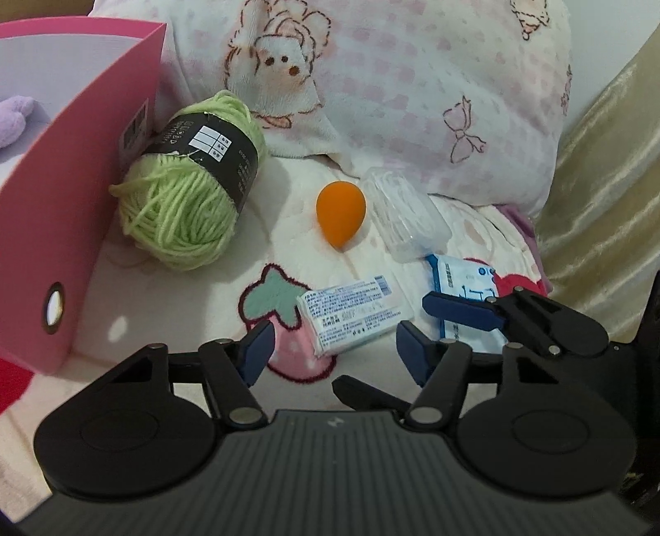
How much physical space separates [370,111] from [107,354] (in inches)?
10.04

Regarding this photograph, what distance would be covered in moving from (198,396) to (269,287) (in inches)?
3.09

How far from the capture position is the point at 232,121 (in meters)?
0.154

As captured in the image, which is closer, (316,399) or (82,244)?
(82,244)

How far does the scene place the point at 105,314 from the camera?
0.127m

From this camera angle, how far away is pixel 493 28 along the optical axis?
8.70 inches

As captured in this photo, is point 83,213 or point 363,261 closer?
point 83,213

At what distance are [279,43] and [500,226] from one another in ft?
1.074

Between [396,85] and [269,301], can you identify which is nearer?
[269,301]

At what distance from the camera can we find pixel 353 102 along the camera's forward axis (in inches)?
9.08

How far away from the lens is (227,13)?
0.161m

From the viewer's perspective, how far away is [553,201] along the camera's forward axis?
0.574 m

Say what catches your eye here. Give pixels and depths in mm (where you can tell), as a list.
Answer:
- pink box (83,206): 106 mm
- green yarn ball (186,206): 124 mm
- pillow (413,83): 236 mm
- purple plush toy (12,120)
- blue tissue pack (462,280): 244 mm
- orange sponge egg (341,215): 211 mm

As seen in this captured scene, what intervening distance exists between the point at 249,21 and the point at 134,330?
0.218m

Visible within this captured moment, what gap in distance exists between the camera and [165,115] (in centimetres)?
18.7

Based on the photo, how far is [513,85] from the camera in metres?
0.259

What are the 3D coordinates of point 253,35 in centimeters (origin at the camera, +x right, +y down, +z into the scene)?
(-5.7, -16.1, 17.5)

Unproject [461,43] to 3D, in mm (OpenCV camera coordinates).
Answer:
(126, -210, 227)
